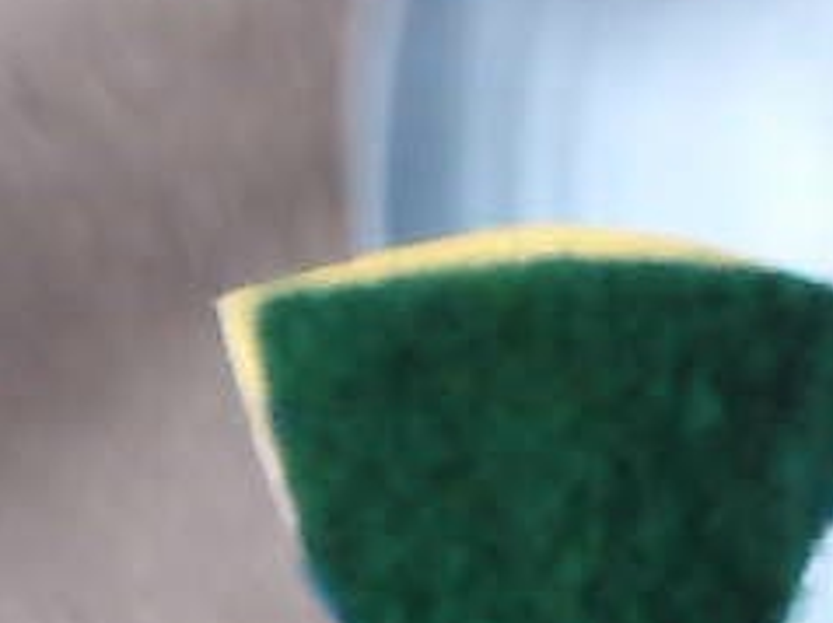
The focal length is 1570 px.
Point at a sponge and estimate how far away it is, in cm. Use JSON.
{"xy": [558, 449], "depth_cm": 10.3}
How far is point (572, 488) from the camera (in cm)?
10.2
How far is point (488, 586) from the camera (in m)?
0.10
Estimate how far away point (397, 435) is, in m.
0.10
